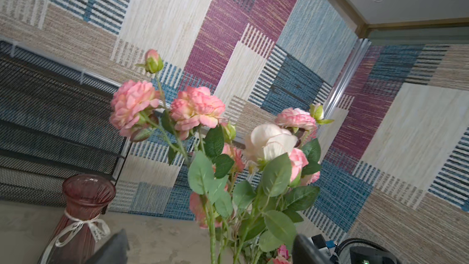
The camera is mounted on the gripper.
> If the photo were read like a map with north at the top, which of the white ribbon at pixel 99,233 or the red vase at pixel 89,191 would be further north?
the red vase
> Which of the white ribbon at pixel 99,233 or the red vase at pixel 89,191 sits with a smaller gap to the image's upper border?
the red vase
